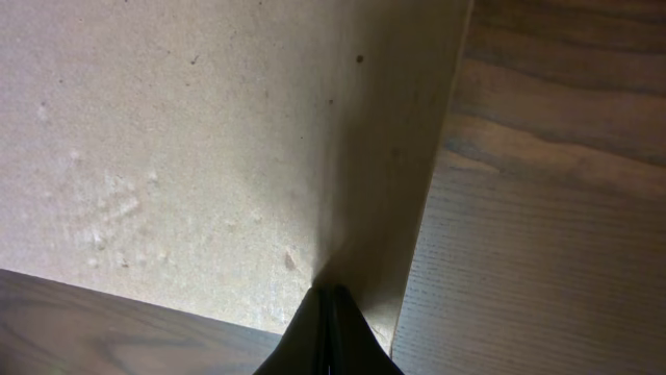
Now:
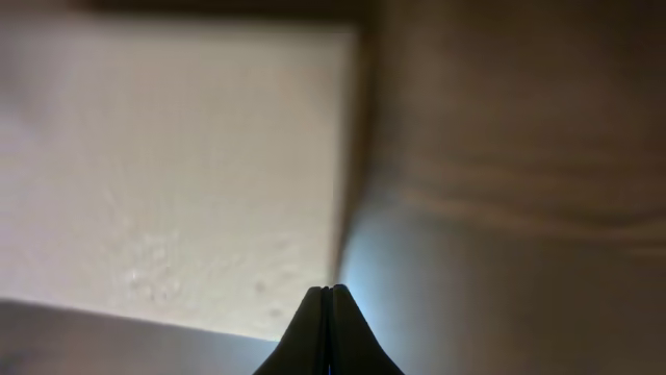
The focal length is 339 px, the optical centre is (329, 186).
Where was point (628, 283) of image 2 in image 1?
out of view
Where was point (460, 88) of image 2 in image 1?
out of view
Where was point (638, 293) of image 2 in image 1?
out of view
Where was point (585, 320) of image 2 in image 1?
out of view
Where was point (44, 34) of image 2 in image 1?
out of view
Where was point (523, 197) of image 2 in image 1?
out of view
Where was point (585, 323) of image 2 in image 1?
out of view
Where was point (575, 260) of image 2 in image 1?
out of view
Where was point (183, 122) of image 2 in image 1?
out of view
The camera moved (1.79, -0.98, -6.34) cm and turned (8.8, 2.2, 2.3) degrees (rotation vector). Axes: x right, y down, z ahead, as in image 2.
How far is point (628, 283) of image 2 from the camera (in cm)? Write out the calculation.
Match in image 1: out of view, so can't triangulate
Depth by eye ~ 23.1 cm
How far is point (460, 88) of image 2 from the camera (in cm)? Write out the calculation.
Match in image 1: out of view, so can't triangulate
Depth by eye ~ 22.0 cm
